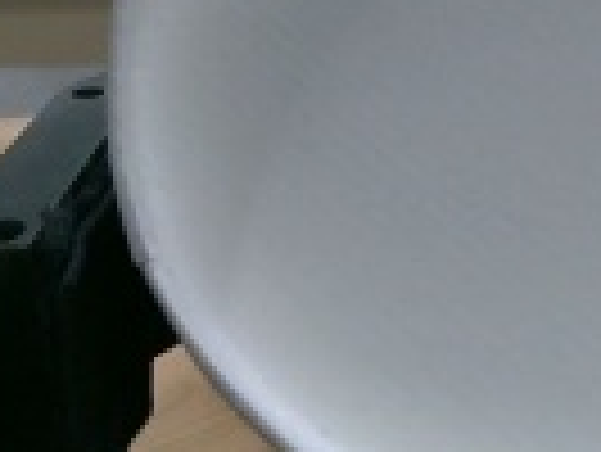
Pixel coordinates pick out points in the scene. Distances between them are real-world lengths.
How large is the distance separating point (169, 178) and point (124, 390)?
0.072 feet

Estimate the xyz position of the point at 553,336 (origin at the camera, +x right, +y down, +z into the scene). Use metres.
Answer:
(0.021, 0.009, 0.079)

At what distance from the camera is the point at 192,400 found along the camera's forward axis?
1.074 ft

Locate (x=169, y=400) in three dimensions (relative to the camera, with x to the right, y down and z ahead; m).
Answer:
(-0.041, 0.054, 0.325)

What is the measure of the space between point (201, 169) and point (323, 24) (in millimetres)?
15

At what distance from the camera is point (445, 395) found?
79 mm

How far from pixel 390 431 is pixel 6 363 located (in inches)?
1.17

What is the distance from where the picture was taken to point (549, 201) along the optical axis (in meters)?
0.080

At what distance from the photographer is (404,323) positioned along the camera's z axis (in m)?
0.080

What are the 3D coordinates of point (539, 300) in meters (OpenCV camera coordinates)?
(0.020, 0.006, 0.080)

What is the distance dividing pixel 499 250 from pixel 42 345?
36 mm

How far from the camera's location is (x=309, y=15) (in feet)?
0.261

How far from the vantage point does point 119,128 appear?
75 millimetres

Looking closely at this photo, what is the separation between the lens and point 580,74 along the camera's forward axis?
0.260ft

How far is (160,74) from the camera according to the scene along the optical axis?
7.8cm

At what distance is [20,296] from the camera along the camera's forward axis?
0.075m

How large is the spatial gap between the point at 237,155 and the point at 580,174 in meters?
0.028
